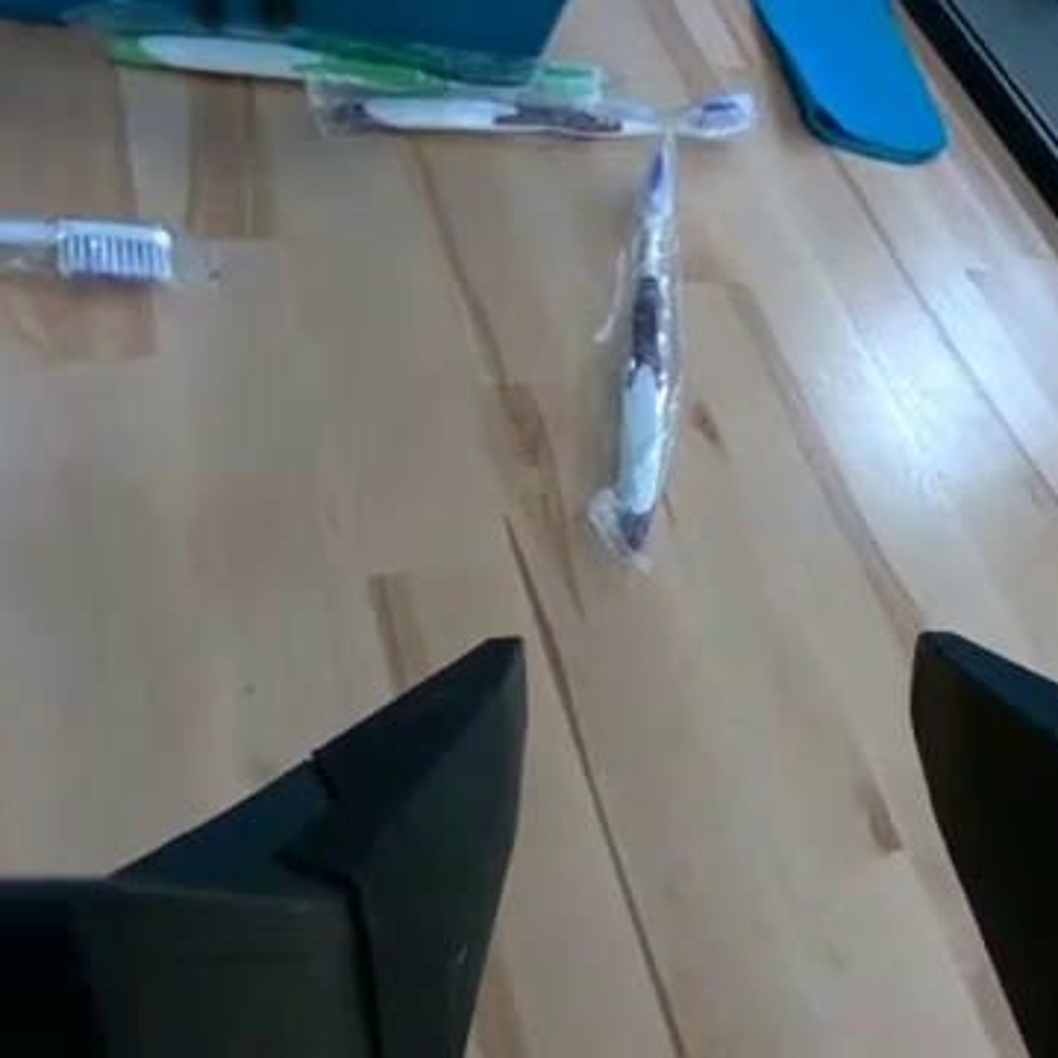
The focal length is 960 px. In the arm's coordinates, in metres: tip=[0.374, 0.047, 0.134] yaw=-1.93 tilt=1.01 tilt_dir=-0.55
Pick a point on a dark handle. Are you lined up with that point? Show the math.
Dark handle: at (642, 371)
Spot straight below the gripper: (510, 950)
Gap right in the picture ≈ 0.028 m
Gap up in the picture ≈ 0.186 m
Picture right, in the arm's axes = (cos(yaw), sin(yaw)) = (cos(-1.93), sin(-1.93)) = (-0.352, -0.936)
Picture up, in the arm's axes = (-sin(yaw), cos(yaw)) = (0.936, -0.352)
Move = gap right × picture right + gap up × picture up = 0.028 × (-0.352, -0.936) + 0.186 × (0.936, -0.352) = (0.164, -0.092) m
Target = tip + move = (0.374, 0.047) + (0.164, -0.092) = (0.538, -0.045) m
Distance to move = √(0.164² + (-0.092)²) = 0.188 m
Lined up (within 0.02 m)? 0.188 ≥ 0.02, so no
